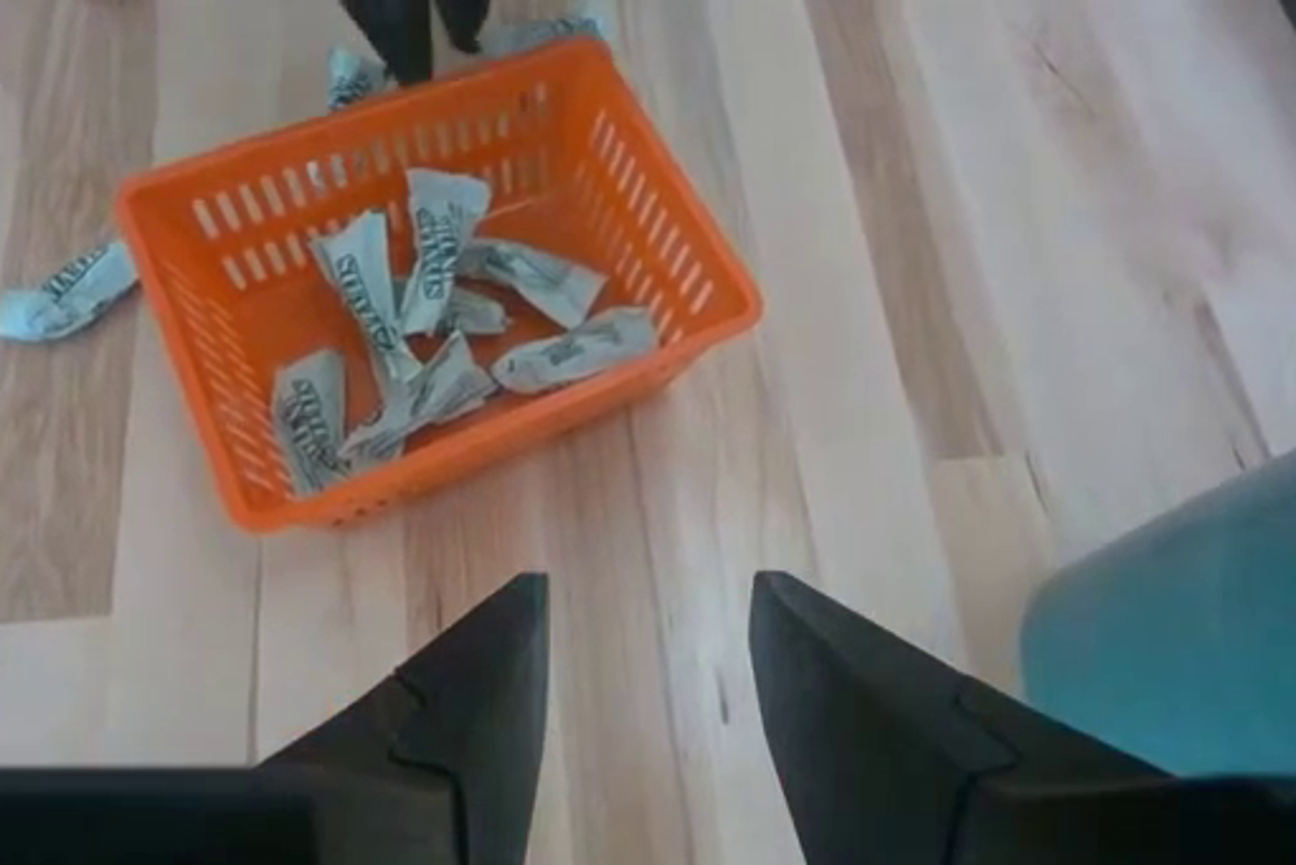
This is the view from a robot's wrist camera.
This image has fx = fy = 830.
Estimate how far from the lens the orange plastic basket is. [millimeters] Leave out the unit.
288

